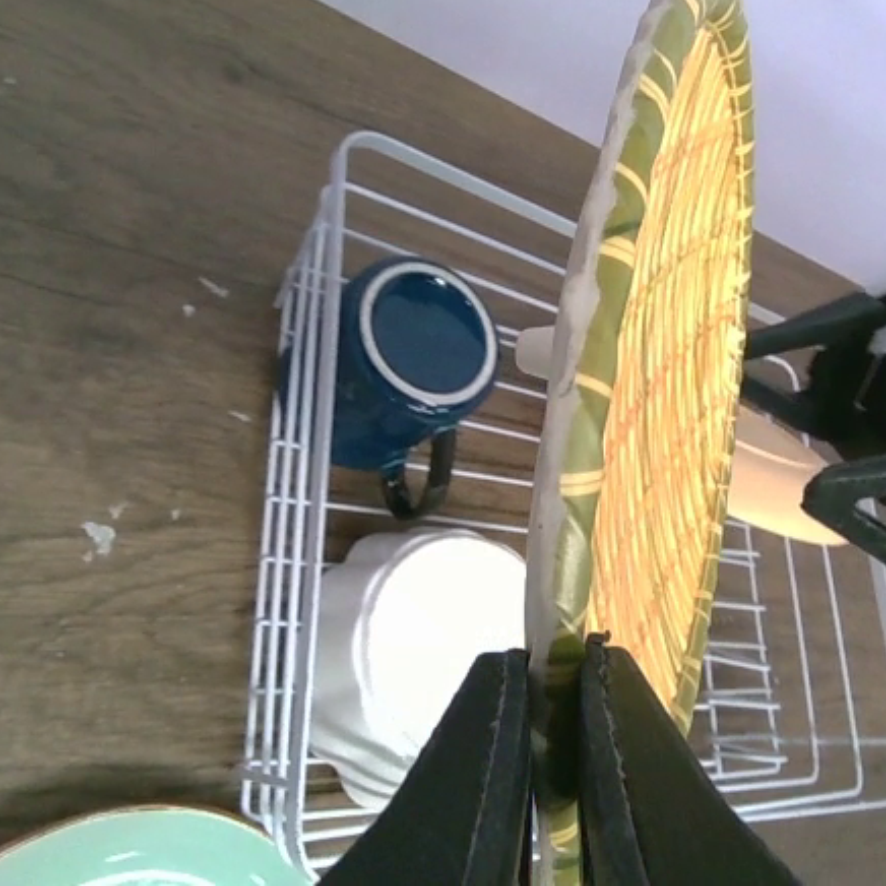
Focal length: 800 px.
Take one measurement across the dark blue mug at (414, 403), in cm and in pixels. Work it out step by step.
True span ≈ 13.2 cm
Edges: (407, 517), (423, 260)
Span in the image = √((423 - 407)² + (517 - 260)²) = 257 px
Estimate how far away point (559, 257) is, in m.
0.604
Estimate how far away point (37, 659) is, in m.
0.316
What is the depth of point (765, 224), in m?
0.805
